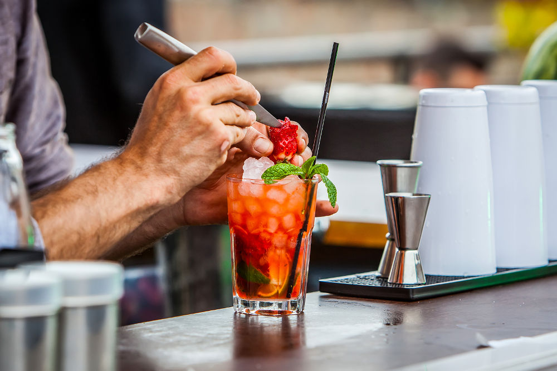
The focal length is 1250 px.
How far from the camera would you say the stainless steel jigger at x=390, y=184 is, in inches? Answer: It's roughly 49.3 inches from the lens.
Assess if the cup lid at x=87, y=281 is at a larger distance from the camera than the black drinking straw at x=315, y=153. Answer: no
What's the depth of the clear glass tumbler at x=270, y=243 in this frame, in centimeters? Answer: The clear glass tumbler at x=270, y=243 sits about 112.8 centimeters away.
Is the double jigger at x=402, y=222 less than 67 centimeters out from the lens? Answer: no
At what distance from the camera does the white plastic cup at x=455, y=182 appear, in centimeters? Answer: Approximately 128.4 centimeters.
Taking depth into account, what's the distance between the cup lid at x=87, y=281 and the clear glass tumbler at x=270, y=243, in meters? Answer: The distance is about 0.312 meters.
